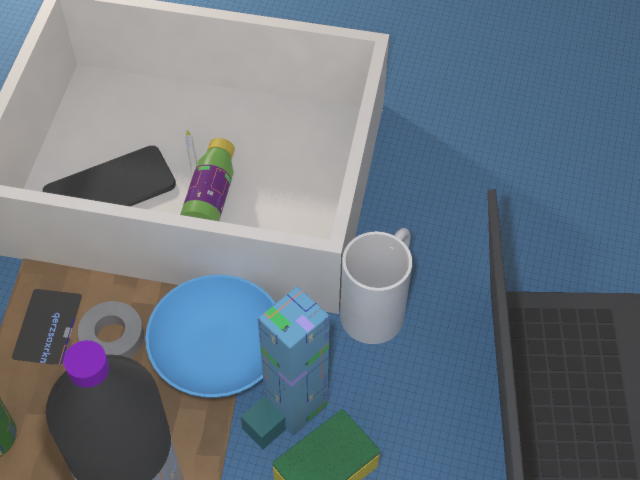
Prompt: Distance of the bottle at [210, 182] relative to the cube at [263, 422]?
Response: ~0.286 m

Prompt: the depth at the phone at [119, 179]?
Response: Looks like 1.220 m.

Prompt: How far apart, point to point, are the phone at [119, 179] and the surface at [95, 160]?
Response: I'd say 0.048 m.

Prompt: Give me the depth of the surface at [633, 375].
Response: About 1.085 m.

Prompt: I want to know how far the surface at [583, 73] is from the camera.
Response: Somewhere near 1.328 m.

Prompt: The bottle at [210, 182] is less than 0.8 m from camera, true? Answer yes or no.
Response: no

